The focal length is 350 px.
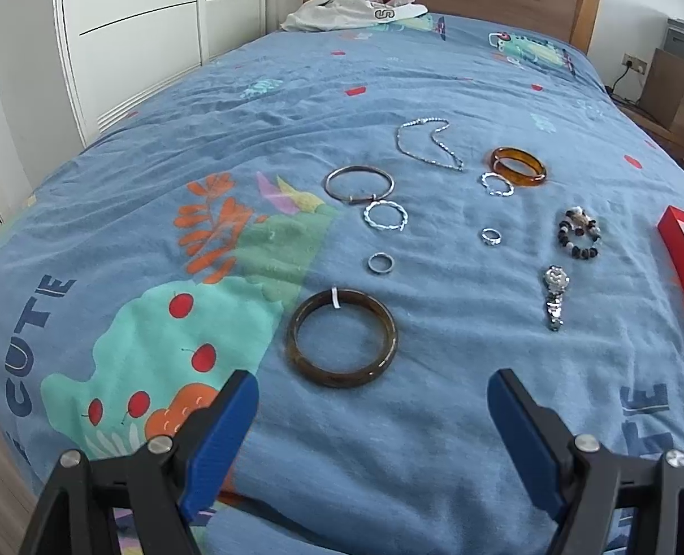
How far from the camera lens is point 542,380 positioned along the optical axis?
0.202 meters

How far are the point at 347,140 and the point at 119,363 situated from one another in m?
0.347

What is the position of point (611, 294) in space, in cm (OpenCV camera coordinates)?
(24.3, 1.5, 24.5)

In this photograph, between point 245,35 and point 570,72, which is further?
point 245,35

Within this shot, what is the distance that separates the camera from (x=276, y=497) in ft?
0.552

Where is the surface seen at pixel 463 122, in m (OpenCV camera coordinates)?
(0.178, -0.235, 0.463)

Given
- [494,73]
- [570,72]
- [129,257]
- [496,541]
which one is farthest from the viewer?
[570,72]

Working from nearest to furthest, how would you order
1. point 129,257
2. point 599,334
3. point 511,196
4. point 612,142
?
point 599,334 < point 129,257 < point 511,196 < point 612,142

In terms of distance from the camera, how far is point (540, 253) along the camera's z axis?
0.284 meters

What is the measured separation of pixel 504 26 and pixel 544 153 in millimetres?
1252

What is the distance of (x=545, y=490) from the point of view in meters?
0.060

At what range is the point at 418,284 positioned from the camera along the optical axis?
266 millimetres

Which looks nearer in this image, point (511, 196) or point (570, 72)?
point (511, 196)

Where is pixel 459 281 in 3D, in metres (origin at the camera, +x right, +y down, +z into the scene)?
(0.094, 0.003, 0.267)

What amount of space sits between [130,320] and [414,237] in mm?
254

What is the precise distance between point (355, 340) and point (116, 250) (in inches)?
10.15

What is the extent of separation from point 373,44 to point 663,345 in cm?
109.8

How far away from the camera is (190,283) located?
0.898 ft

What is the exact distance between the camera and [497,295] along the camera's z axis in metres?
0.256

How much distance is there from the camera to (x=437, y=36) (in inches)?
43.09

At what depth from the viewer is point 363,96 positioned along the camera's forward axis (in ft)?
1.688

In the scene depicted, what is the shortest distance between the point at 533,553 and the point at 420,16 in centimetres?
167.6

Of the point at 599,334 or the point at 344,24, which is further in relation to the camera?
the point at 344,24
